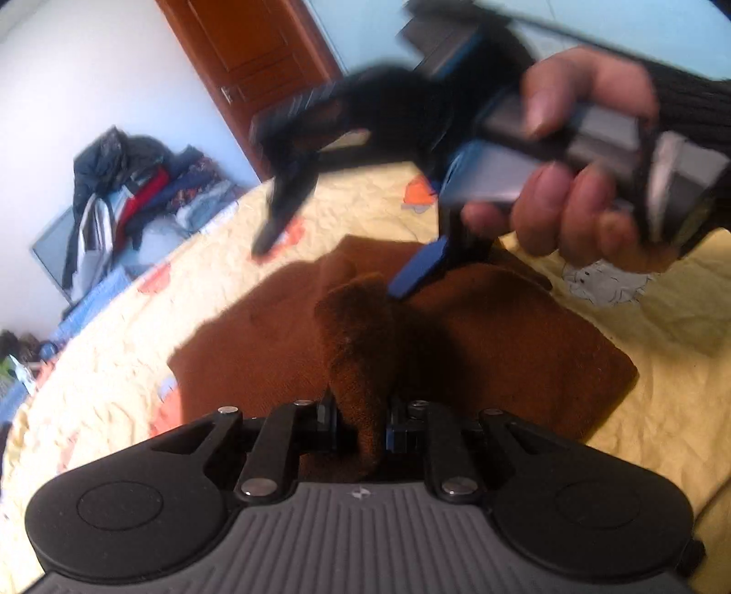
Prompt: Would you say the surface at (574, 120) or the yellow bedspread @ (136, 360) is farther from the camera?
Response: the yellow bedspread @ (136, 360)

Prompt: Find the depth of the brown knitted garment @ (502, 347). I need it in inches.
Response: 6.9 inches

Prompt: Is the surface at (332, 17) at a shallower depth than the brown door @ (256, 60)? Write 1 for yes and 0 for no.
Response: 1

Prompt: please estimate depth for the surface at (546, 469)
I need it in inches.
Response: 2.4 inches

Prompt: Depth-wise, which is further back, the surface at (591, 210) or the surface at (373, 50)?
Response: the surface at (373, 50)

Prompt: Determine the distance from the surface at (373, 50) to the brown door @ (256, 60). I need it in inches.
Response: 59.8 inches

Prompt: Is the surface at (198, 271) set back farther from the camera than the surface at (442, 109)? Write 1 for yes and 0 for no.
Response: 1

